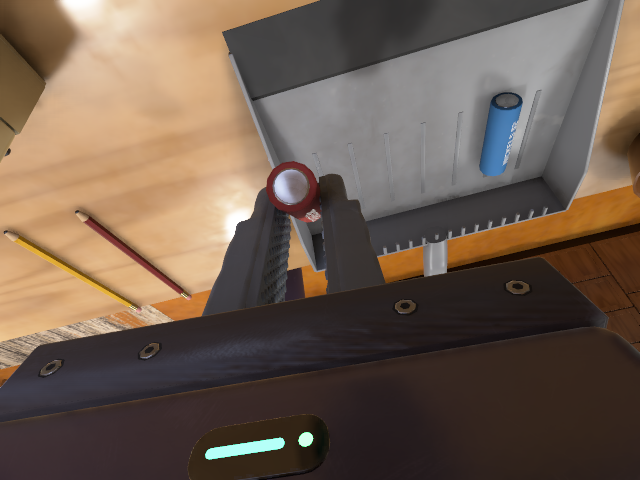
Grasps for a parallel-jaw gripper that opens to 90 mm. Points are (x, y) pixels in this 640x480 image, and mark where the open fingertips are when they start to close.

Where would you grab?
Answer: [[469, 140], [519, 127]]

